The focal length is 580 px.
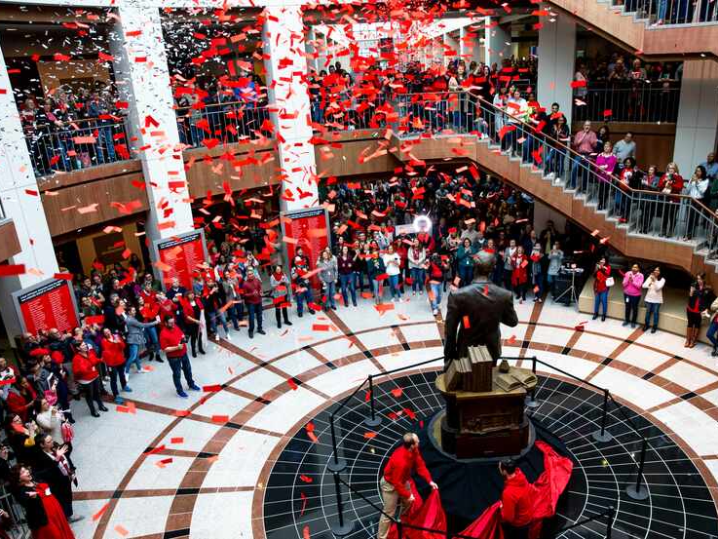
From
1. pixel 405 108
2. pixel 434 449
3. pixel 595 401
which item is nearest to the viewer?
pixel 434 449

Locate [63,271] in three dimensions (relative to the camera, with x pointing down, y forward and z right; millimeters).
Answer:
(38, 11316, -5780)

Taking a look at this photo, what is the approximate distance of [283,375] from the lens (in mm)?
10117

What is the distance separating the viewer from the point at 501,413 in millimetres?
6877

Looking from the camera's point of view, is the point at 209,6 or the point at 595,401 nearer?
the point at 595,401

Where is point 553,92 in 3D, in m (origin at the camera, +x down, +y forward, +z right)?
(-4.19, 13.59, 4.61)

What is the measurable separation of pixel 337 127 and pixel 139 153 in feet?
14.9

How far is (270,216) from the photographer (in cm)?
1805

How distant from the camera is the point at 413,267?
12782 millimetres

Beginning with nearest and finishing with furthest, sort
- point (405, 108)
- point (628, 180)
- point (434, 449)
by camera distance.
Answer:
point (434, 449) < point (628, 180) < point (405, 108)

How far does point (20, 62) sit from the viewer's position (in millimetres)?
14183

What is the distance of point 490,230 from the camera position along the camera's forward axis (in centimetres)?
1407

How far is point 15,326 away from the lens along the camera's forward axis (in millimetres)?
9950

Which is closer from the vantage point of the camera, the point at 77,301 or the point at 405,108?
the point at 77,301

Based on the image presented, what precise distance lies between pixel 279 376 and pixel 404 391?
2.30 m

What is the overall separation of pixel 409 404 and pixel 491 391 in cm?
229

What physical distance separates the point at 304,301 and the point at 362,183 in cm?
826

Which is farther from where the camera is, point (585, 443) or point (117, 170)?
point (117, 170)

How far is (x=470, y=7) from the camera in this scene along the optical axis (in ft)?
44.3

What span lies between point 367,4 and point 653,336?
903 cm

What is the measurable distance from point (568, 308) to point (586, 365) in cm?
241

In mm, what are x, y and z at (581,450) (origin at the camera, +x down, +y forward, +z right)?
(2360, 7487, 2894)

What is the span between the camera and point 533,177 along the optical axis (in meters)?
11.8
